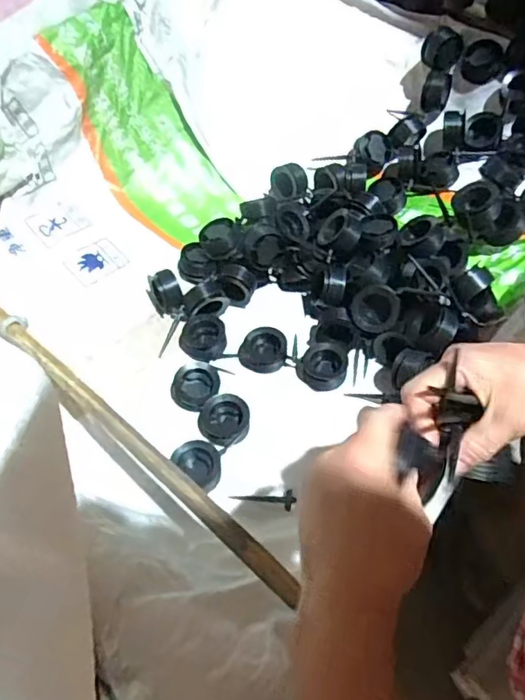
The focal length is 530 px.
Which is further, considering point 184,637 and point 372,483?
point 184,637

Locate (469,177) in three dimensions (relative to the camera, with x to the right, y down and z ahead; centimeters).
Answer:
(33.0, -27.6, 84.7)

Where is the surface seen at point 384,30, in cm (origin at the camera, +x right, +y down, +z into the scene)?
(21.1, -55.4, 91.8)

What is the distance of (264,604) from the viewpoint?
16.76 inches

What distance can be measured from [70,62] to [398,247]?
57.1 centimetres

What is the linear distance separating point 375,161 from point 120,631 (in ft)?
2.48

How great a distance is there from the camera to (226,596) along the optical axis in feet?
1.40

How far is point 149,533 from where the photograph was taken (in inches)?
19.89

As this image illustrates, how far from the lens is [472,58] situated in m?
0.84

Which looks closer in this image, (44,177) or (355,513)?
(355,513)

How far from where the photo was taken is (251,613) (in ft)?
1.37

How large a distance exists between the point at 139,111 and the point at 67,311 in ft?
1.21

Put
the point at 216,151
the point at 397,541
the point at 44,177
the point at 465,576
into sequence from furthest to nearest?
the point at 216,151
the point at 44,177
the point at 465,576
the point at 397,541

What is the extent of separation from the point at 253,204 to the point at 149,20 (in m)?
0.36

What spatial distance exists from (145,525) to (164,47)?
74.0cm

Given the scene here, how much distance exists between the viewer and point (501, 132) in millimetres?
852

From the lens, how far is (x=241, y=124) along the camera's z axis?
0.91 meters

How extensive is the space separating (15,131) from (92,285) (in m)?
0.26

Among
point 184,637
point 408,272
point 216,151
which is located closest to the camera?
point 184,637

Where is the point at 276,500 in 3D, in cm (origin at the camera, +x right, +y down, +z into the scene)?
(1.6, 17.3, 61.0)

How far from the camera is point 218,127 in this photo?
90.7cm

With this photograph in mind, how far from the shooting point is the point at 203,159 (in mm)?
915

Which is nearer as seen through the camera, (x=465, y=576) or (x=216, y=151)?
(x=465, y=576)
